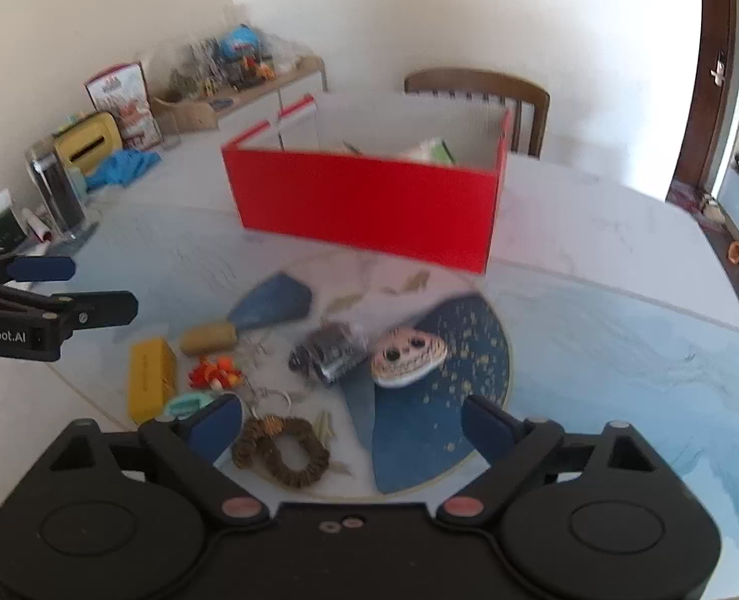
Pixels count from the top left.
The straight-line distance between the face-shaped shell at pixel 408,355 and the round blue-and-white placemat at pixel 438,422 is 5.2 centimetres.
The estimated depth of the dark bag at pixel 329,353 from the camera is 25.0 centimetres.
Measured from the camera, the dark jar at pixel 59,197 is 43.2 centimetres away.
